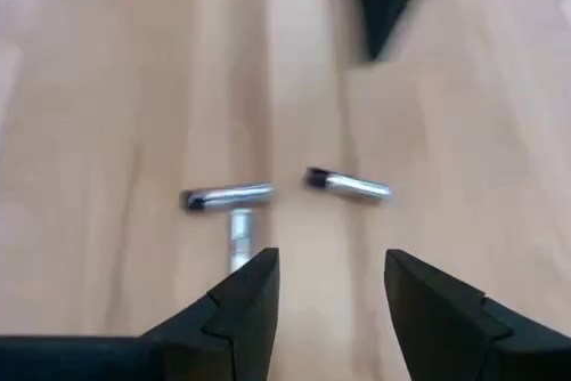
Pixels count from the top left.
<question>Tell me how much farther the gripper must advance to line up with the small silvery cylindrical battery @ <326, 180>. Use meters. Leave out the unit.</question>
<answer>0.088</answer>
